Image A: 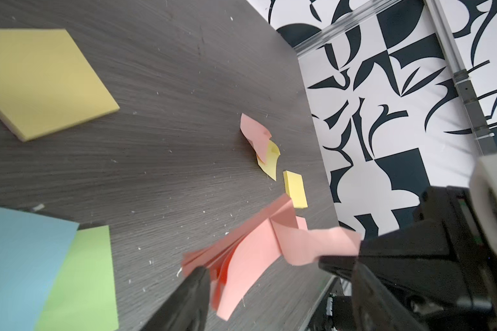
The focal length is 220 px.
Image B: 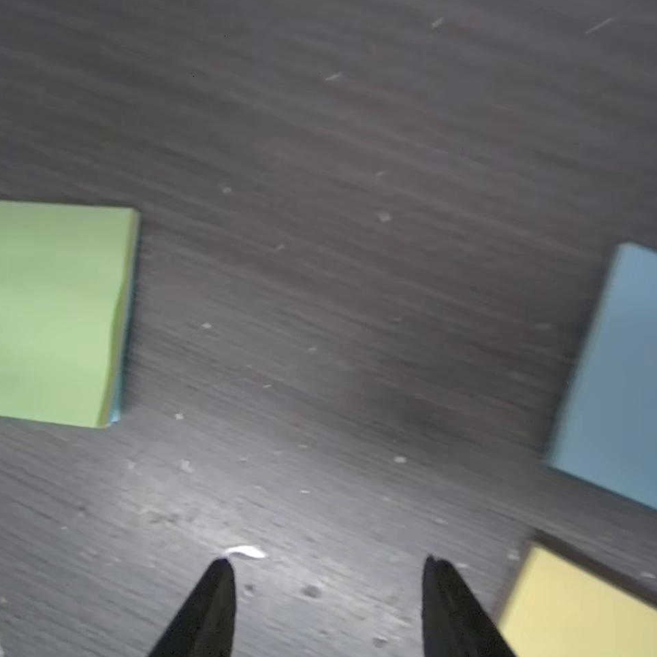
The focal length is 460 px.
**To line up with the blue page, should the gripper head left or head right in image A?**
left

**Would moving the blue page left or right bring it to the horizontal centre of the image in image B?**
left

